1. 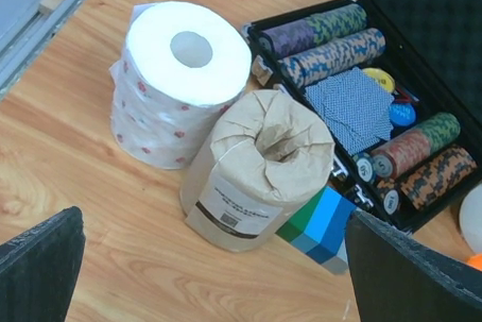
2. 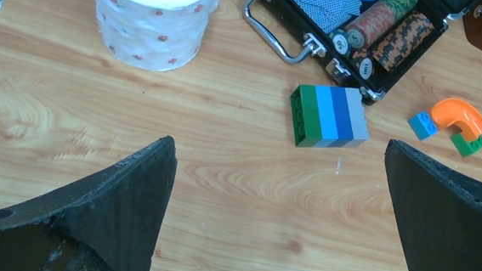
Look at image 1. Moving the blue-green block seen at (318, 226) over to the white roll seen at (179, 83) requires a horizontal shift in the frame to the left.
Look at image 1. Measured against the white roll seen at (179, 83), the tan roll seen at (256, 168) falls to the right in the image.
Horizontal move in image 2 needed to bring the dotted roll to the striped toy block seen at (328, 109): left.
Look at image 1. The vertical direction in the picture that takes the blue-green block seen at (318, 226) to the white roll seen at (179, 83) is up.
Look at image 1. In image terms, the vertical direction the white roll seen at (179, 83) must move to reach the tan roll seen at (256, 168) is down.
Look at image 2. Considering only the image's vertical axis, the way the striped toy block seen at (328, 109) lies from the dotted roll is down.
